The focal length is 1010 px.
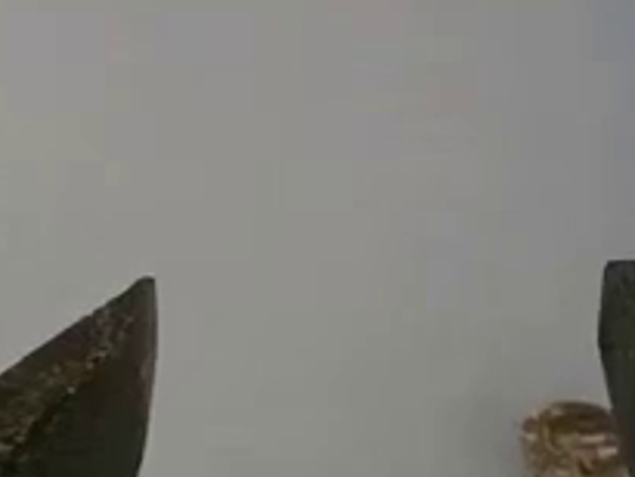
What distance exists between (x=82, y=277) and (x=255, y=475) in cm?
6.0

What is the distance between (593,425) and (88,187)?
124 mm

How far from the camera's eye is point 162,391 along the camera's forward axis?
0.710 ft

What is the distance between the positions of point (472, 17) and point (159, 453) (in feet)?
0.456

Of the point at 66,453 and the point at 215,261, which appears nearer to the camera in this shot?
the point at 66,453

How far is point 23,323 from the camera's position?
0.732 ft

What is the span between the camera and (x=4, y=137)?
9.67 inches

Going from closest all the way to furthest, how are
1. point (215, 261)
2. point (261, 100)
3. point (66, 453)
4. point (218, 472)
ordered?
1. point (66, 453)
2. point (218, 472)
3. point (215, 261)
4. point (261, 100)

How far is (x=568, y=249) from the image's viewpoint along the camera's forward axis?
0.769ft

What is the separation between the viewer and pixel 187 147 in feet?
0.806

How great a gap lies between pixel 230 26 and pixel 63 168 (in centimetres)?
6.0

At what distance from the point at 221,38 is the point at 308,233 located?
0.063 m

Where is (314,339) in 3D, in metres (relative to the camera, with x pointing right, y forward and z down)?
(-0.001, 0.222, 0.021)

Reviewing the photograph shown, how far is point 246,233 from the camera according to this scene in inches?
9.24

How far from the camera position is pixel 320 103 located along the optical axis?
25.2cm

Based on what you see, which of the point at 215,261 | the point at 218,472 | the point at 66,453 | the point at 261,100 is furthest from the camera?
the point at 261,100

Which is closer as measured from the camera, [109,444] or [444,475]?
[109,444]

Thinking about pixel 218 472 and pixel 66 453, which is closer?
pixel 66 453

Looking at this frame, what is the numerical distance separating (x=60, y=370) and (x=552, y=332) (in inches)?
6.45

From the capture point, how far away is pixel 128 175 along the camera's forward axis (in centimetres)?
24.1

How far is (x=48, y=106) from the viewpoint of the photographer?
0.250 meters

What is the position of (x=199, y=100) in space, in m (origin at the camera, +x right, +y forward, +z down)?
(-0.030, 0.252, -0.035)

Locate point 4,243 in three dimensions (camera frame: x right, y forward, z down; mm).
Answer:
(-73, 232, 1)
